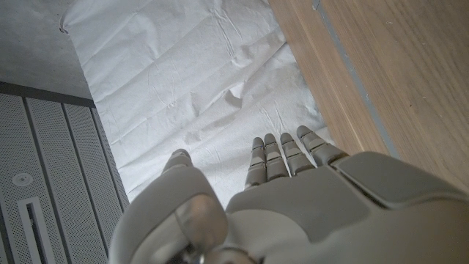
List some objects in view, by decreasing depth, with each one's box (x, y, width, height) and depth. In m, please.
1. gray perforated metal panel: [92, 109, 37, 101]; 1.399 m
2. gray perforated metal panel: [64, 105, 58, 141]; 1.298 m
3. gray perforated metal panel: [26, 98, 81, 165]; 1.079 m
4. white fabric sheet: [62, 0, 267, 205]; 0.644 m

